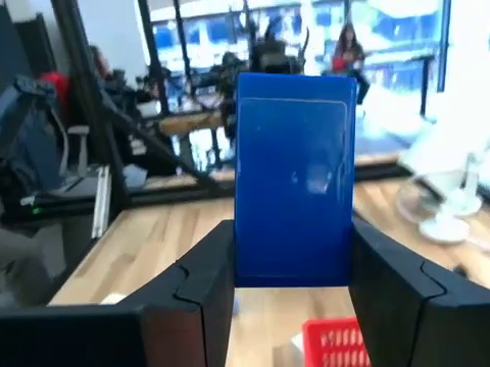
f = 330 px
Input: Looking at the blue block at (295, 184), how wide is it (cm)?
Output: Looks like 4 cm.
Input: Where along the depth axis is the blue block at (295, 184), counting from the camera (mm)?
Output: Roughly 101 mm.
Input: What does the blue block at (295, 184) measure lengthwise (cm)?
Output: Looks like 6 cm.
